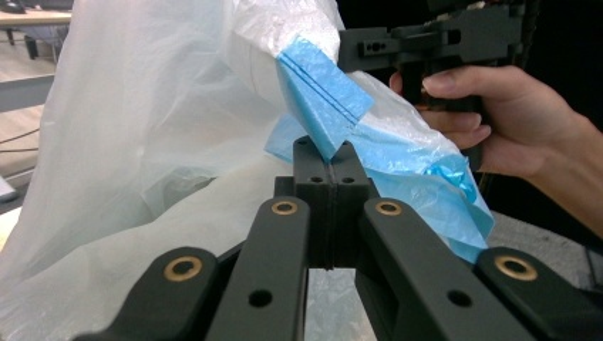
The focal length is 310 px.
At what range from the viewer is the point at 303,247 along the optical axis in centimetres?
6.3

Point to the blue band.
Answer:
(324, 100)

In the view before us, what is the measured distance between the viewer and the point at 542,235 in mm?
1488

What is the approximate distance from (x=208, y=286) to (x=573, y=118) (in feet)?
0.86

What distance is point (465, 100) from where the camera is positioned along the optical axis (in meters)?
0.21

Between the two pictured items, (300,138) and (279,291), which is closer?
(279,291)

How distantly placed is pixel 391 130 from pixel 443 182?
3.2 cm

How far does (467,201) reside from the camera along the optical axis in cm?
13.4

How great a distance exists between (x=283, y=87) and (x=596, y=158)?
24.2cm

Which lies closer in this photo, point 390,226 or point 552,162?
point 390,226

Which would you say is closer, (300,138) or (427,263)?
(427,263)

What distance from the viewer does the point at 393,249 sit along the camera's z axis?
6.2cm

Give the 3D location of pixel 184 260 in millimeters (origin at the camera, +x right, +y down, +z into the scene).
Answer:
(-23, 18, 61)

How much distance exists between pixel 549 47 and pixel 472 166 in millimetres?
995

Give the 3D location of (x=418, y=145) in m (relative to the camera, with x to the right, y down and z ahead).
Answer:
(0.052, -0.011, 0.136)

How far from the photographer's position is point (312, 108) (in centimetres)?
10.3

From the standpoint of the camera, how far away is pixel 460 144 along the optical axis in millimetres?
219

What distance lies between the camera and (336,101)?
106 millimetres
